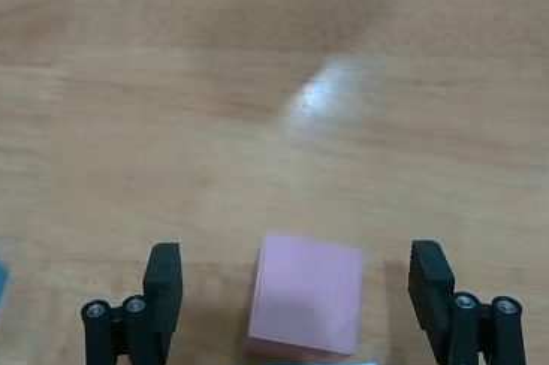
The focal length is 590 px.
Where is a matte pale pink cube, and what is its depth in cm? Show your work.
Position in the image: (307, 295)
Edges: (300, 355), (313, 239)
Size in pixels = sqrt((313 - 300)^2 + (355 - 239)^2) = 117 px
True size: about 3.2 cm
Distance = focal length * true size / size in pixels = 590 * 3.2 / 117 = 16.1 cm
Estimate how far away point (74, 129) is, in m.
0.219
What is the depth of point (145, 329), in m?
0.136
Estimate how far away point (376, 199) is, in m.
0.216
